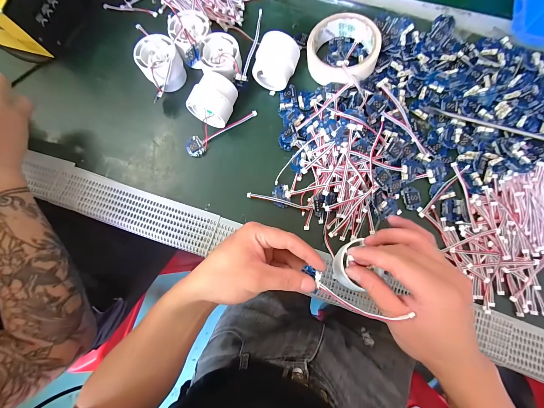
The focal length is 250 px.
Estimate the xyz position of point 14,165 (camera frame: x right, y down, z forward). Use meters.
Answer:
(-0.302, -0.045, 0.296)

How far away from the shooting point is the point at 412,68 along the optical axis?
0.345 meters

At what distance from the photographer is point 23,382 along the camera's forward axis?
0.861ft

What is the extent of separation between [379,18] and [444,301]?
1.247 feet

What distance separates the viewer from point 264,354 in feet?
1.301

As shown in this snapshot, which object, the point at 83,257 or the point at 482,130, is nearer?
the point at 482,130

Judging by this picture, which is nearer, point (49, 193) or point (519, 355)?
point (519, 355)

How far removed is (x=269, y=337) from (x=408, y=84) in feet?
1.415

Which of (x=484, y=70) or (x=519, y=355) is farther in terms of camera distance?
(x=484, y=70)

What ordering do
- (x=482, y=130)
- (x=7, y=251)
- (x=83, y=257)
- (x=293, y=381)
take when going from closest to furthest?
(x=7, y=251) < (x=482, y=130) < (x=293, y=381) < (x=83, y=257)

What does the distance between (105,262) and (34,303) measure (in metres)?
0.176

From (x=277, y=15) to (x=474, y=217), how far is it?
397 mm

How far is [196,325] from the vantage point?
265 millimetres

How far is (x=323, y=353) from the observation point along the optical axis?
1.291 feet

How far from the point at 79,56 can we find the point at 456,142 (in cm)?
57.1

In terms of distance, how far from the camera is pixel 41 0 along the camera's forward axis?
351 mm

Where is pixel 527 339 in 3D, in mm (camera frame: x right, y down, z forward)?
(294, 156, 282)

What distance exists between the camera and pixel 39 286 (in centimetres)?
28.4

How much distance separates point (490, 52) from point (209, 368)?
624mm

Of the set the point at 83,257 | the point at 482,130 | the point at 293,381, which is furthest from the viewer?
the point at 83,257

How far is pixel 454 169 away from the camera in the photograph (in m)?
0.319

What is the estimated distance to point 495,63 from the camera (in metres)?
0.338

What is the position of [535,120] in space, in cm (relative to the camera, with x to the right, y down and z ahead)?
(34.5, -10.9, 32.5)
